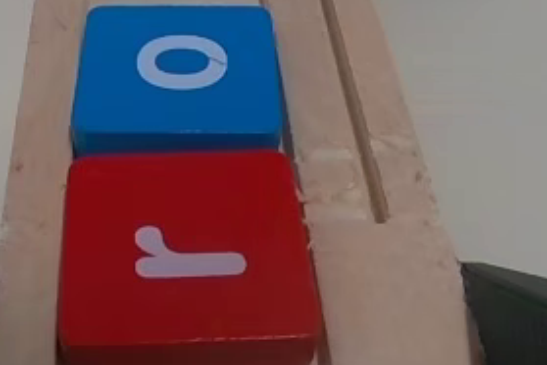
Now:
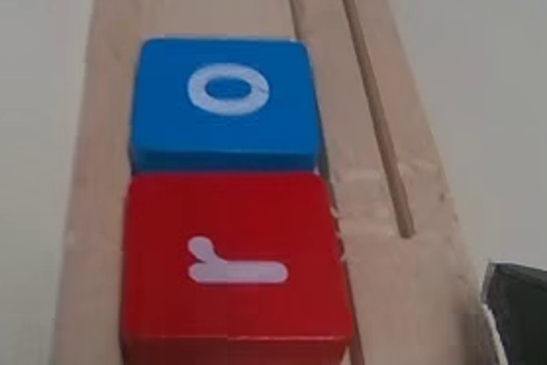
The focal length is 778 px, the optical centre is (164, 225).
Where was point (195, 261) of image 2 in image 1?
moved
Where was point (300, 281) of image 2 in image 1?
moved
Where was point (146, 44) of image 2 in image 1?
moved
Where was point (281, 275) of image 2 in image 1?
moved
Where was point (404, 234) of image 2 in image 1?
moved
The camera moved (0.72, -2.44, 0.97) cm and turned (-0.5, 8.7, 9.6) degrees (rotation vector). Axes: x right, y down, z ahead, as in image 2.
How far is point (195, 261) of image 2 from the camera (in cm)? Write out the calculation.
In image 1: it moved, so can't triangulate
Depth: about 11.2 cm
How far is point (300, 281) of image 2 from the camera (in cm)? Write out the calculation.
In image 1: it moved, so can't triangulate
Depth: about 11.0 cm
